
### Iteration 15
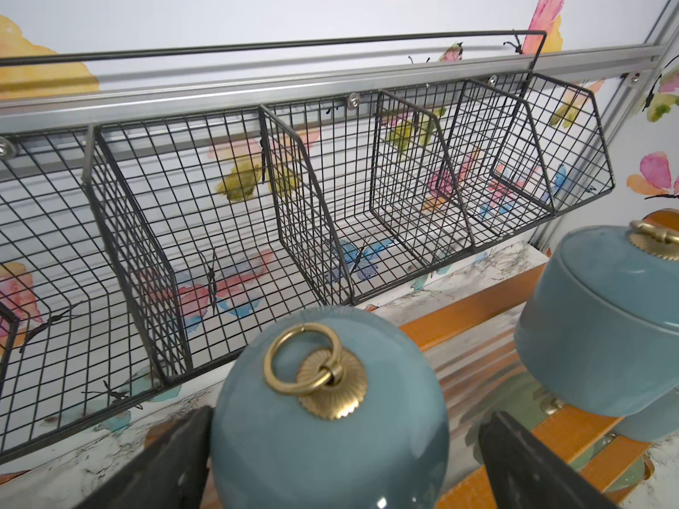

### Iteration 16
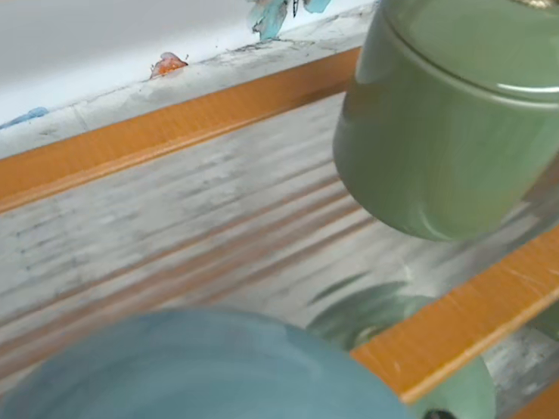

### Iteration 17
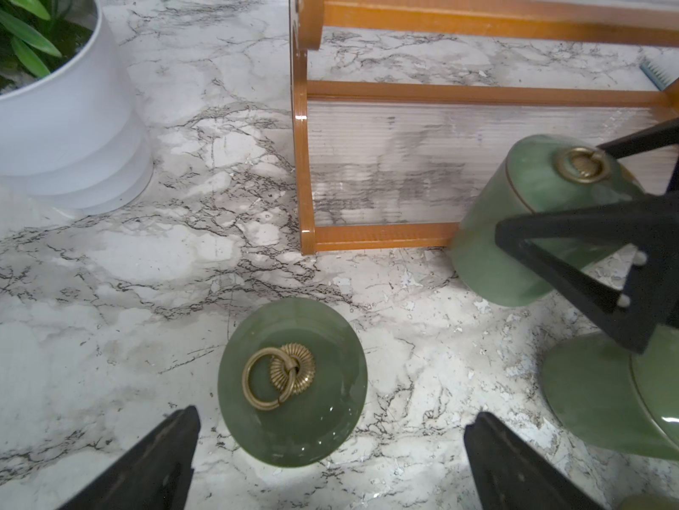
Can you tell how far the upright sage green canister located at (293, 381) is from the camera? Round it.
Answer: about 13 cm
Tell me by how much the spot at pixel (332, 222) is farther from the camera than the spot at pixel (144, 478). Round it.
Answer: about 20 cm
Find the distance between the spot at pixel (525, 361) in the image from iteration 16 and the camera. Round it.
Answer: about 38 cm
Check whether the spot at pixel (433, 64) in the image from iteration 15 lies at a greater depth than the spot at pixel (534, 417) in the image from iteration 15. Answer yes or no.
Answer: yes
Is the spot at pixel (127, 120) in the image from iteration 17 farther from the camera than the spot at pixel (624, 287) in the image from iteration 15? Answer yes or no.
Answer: yes
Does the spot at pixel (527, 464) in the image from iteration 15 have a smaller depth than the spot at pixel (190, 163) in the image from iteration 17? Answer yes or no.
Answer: yes
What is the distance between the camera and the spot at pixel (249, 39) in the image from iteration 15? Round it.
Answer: about 22 cm
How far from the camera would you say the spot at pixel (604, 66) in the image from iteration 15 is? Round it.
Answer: about 42 cm
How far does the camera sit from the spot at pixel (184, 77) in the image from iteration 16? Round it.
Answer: about 48 cm
